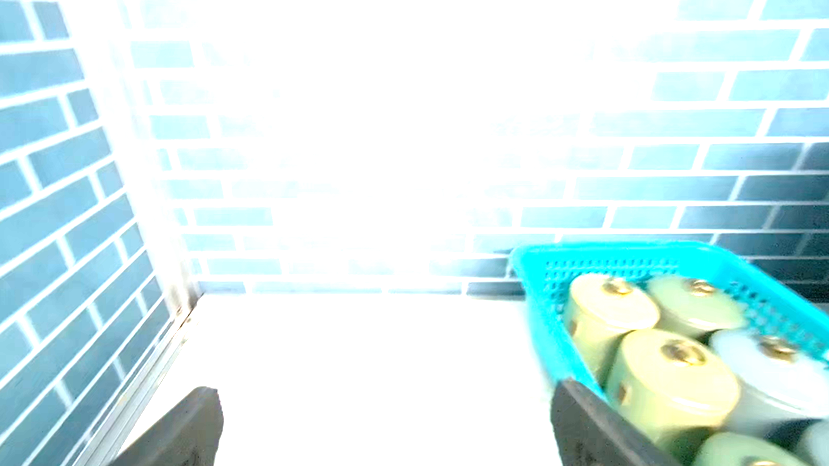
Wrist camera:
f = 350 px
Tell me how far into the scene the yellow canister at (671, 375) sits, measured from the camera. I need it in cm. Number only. 29.1
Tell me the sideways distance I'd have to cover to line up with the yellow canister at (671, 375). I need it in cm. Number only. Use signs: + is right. +23.9
